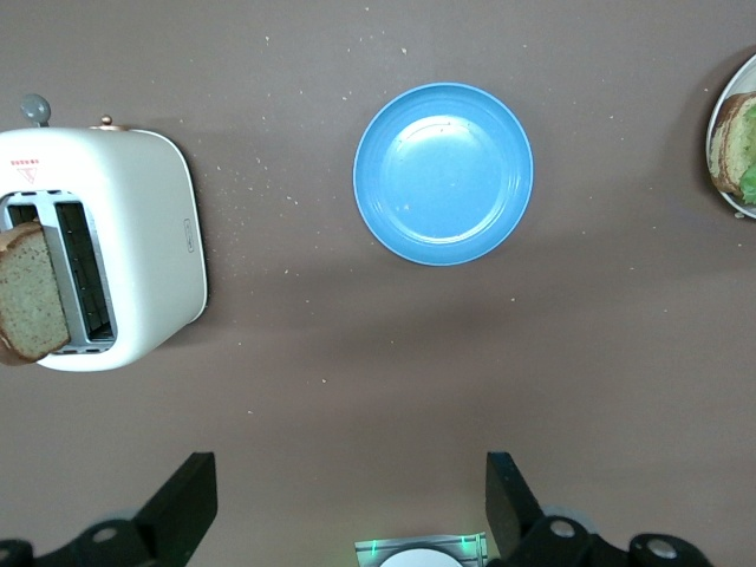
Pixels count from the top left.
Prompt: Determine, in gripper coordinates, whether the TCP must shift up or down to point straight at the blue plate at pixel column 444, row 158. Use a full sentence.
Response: In the gripper's frame, pointing straight at the blue plate at pixel column 444, row 158 requires the gripper to move up.

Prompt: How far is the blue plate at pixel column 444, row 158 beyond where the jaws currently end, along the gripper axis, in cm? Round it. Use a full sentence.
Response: The along-axis distance from the fingertips to the blue plate at pixel column 444, row 158 works out to 37cm.

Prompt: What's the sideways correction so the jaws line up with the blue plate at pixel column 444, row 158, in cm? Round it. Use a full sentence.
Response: Compared with the fingertips, the blue plate at pixel column 444, row 158 sits off to the side by 8cm to the right.

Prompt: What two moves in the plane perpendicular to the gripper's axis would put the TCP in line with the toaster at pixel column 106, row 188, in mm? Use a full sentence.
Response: To center the toaster at pixel column 106, row 188 on the tool axis, the gripper moves 225mm to the left and 128mm up.

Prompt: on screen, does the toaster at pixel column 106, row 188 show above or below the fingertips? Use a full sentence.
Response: The toaster at pixel column 106, row 188 appears above the fingertips in the picture.

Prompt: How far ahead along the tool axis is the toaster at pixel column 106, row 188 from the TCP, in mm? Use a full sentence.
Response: Along where the gripper points, the separation between its tips and the toaster at pixel column 106, row 188 is 235mm.

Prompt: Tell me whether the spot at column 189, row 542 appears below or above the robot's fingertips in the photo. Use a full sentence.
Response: In the photo, the spot at column 189, row 542 is below the robot's fingertips.

